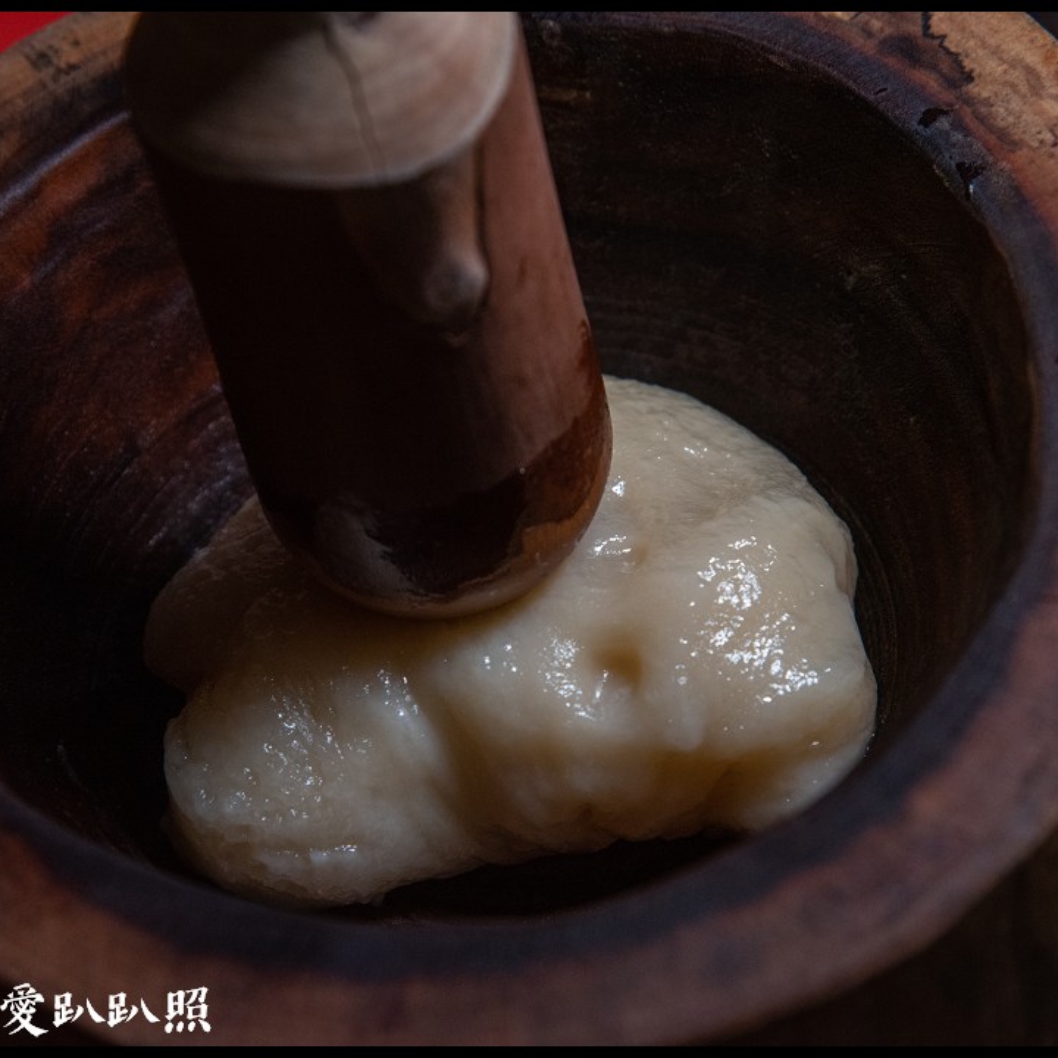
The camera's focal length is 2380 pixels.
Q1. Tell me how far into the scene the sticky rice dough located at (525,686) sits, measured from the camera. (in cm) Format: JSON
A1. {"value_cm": 67.7}

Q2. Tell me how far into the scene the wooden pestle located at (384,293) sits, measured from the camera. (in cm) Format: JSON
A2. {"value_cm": 59.0}

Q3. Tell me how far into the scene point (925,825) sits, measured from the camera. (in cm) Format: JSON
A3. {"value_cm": 56.4}

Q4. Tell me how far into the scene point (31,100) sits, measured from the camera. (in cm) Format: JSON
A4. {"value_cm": 71.5}

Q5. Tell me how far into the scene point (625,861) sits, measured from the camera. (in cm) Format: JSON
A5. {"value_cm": 73.1}

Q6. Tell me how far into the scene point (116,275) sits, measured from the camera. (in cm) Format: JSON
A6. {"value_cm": 74.0}

